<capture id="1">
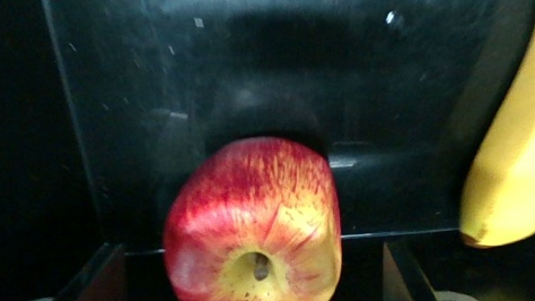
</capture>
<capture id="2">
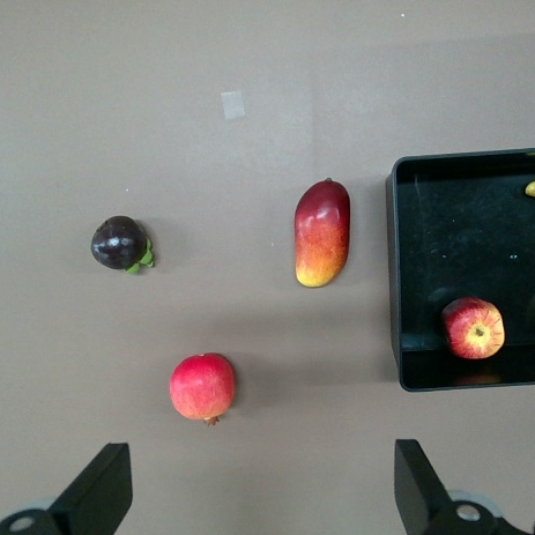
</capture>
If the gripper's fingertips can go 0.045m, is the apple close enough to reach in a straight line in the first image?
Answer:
Yep.
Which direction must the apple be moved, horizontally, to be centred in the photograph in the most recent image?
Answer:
Left.
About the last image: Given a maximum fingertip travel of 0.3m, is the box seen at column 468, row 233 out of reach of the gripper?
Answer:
Yep.
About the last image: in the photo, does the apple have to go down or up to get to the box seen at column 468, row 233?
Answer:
Up.
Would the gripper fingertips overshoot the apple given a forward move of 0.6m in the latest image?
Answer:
Yep.
